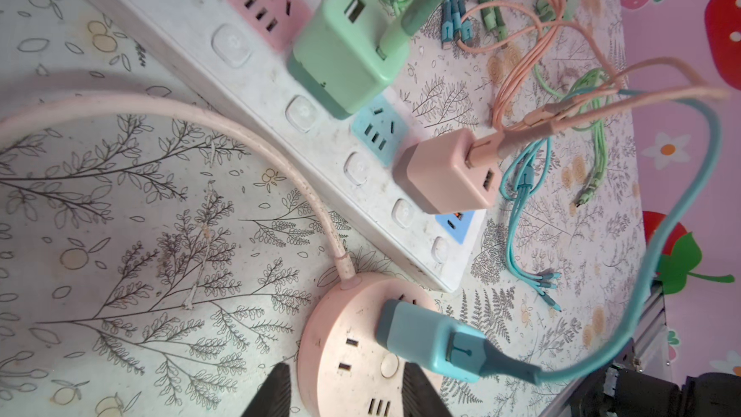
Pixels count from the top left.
Measured left/right from the fingertips, the power strip at (171,7) sits 2.9 inches left.
To center the pink adapter cube at (448,187) on the tool axis, the gripper moves 2.2 inches right and 1.2 inches up.
The power strip at (171,7) is at a depth of 4.7 inches.
